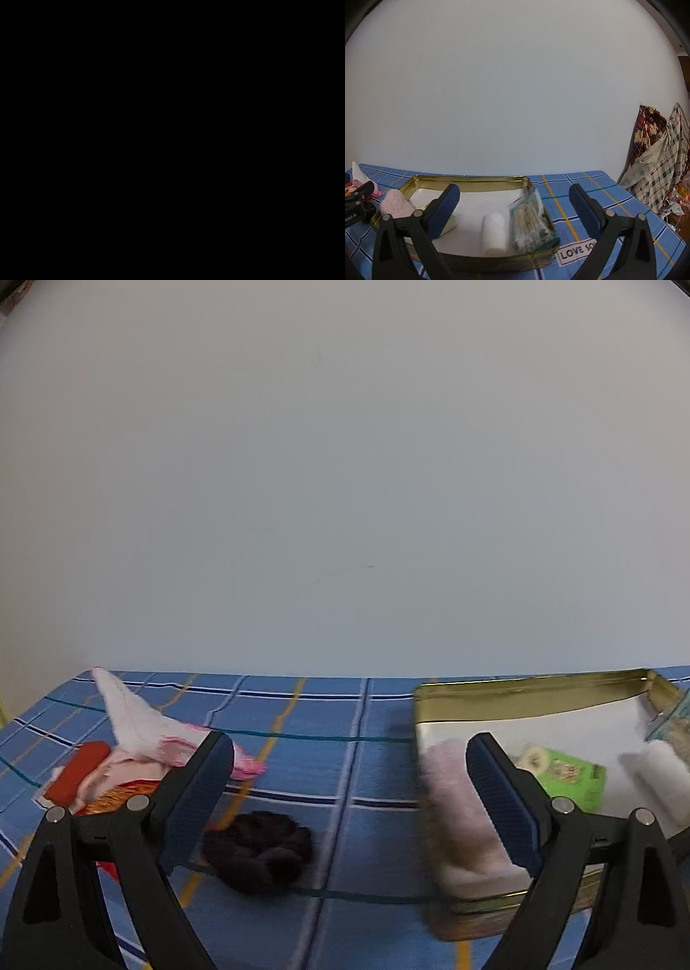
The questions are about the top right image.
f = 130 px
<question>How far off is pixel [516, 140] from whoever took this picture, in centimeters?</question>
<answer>38.4 centimeters</answer>
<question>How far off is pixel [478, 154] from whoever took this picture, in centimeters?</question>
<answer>38.9 centimeters</answer>
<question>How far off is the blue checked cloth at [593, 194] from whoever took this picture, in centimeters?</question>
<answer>29.7 centimeters</answer>
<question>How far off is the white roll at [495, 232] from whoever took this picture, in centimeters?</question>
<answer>17.1 centimeters</answer>
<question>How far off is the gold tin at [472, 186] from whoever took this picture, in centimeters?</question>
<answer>29.9 centimeters</answer>
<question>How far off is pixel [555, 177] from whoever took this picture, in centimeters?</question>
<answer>40.4 centimeters</answer>
